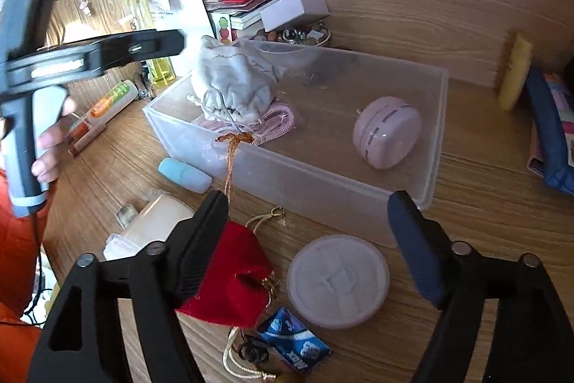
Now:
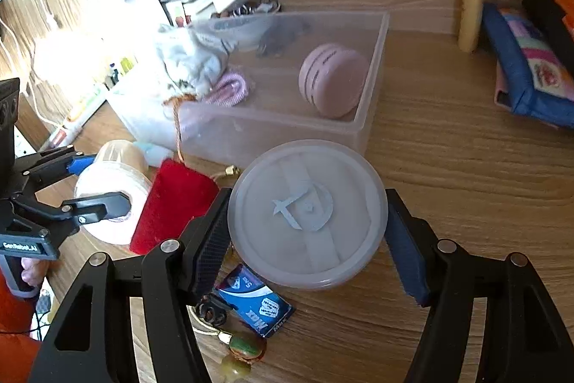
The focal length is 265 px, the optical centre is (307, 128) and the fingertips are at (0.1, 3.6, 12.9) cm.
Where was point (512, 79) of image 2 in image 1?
[549, 153]
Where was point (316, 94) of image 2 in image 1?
[372, 152]
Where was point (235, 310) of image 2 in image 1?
[277, 351]
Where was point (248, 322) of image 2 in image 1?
[289, 362]
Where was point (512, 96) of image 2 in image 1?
[547, 170]
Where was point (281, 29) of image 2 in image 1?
[330, 60]
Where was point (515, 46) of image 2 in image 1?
[556, 119]
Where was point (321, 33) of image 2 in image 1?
[374, 75]
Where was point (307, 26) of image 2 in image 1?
[356, 60]
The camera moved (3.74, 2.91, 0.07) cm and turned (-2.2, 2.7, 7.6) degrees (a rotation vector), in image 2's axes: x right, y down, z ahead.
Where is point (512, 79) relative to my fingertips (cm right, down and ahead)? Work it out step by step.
Match in image 1: (549, 153)
Lens distortion: too large to triangulate
Depth by eye ≈ 17.6 cm
Right of the camera ≈ 17.7 cm
Down from the camera ≈ -4.2 cm
Offset = (right, down, depth) - fingertips = (17.7, -4.2, 17.6) - (0.1, 3.6, 12.9) = (17.6, -7.8, 4.7) cm
Is that point where the fingertips would close? no
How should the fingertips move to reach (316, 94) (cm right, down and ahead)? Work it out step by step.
Match in image 1: (372, 152)
Lens distortion: small
With the camera's turn undone = (372, 152) rotated by (2.2, -2.7, -7.6) degrees = (361, 134)
Shift in x = 361 - 316 = 45 px
Pixels from centre = 361 - 307 = 54 px
Depth = (focal length × move right - pixels from centre × move ahead) / shift = (265 × 3.74 - 54 × 0.07) / 45 = (991.1 - 3.78) / 45 = 987.32 / 45 = 21.9 cm
Right of the camera = (x - centre x) × depth / focal length = (316 - 307) × 21.9 / 265 = 0.7 cm
Down from the camera = (y - centre y) × depth / focal length = (94 - 128) × 21.9 / 265 = -2.8 cm
Offset = (right, down, depth) - fingertips = (0.7, -2.8, 21.9) - (0.1, 3.6, 12.9) = (0.6, -6.4, 9.0) cm
Is that point where the fingertips would close? no
